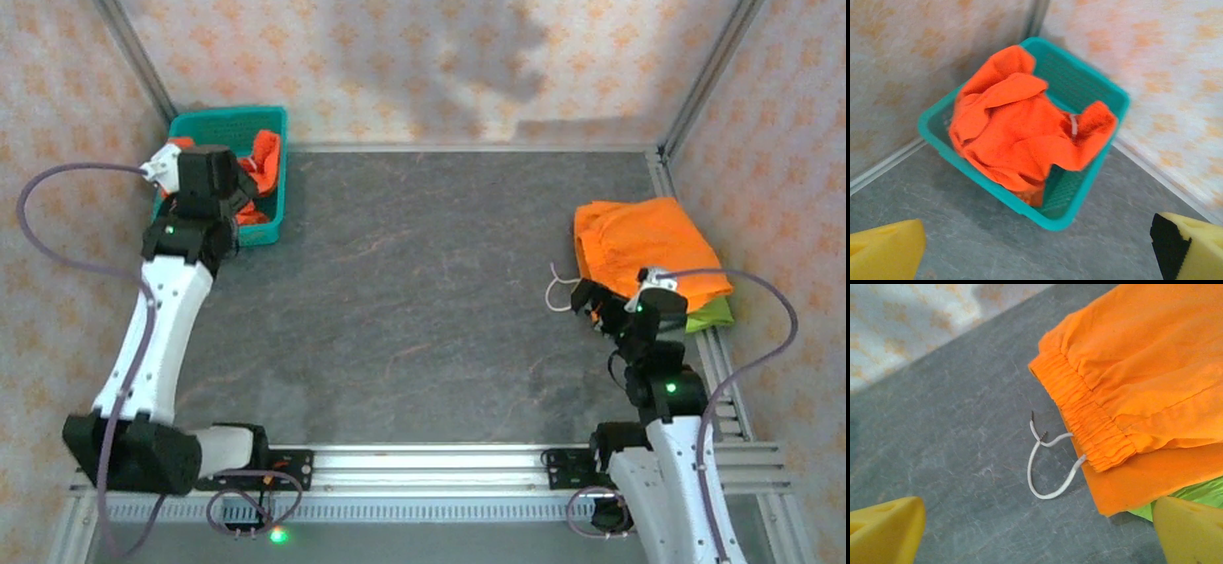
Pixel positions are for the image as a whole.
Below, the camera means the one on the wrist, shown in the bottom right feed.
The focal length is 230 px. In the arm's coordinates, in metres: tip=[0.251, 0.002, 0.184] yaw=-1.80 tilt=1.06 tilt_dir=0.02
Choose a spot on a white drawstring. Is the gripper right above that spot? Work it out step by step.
White drawstring: at (1049, 496)
Going straight down, the gripper lands at: (1107, 539)
Error right in the image ≈ -0.060 m
Error up in the image ≈ 0.047 m
Image right, in the arm's axes = (cos(yaw), sin(yaw)) = (cos(-1.80), sin(-1.80)) = (-0.227, -0.974)
Image up, in the arm's axes = (-sin(yaw), cos(yaw)) = (0.974, -0.227)
Move = error right · image right + error up · image up = -0.060 · (-0.227, -0.974) + 0.047 · (0.974, -0.227) = (0.059, 0.048) m
Target = tip + move = (0.251, 0.002) + (0.059, 0.048) = (0.310, 0.050) m
Distance to move = √(0.059² + 0.048²) = 0.076 m
Lined up (within 0.02 m)? 0.076 ≥ 0.02, so no
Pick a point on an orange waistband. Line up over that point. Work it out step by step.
Orange waistband: at (1089, 419)
Going straight down, the gripper lands at: (1107, 539)
Error right in the image ≈ 0.008 m, after correcting for the viewing angle (in raw pixels, the point is left of the landing spot)
Error up in the image ≈ 0.101 m
Image right, in the arm's axes = (cos(yaw), sin(yaw)) = (cos(-1.80), sin(-1.80)) = (-0.227, -0.974)
Image up, in the arm's axes = (-sin(yaw), cos(yaw)) = (0.974, -0.227)
Move = error right · image right + error up · image up = 0.008 · (-0.227, -0.974) + 0.101 · (0.974, -0.227) = (0.097, -0.031) m
Target = tip + move = (0.251, 0.002) + (0.097, -0.031) = (0.348, -0.029) m
Distance to move = √(0.097² + (-0.031)²) = 0.102 m
Already lined up (within 0.02 m)? 0.102 ≥ 0.02, so no
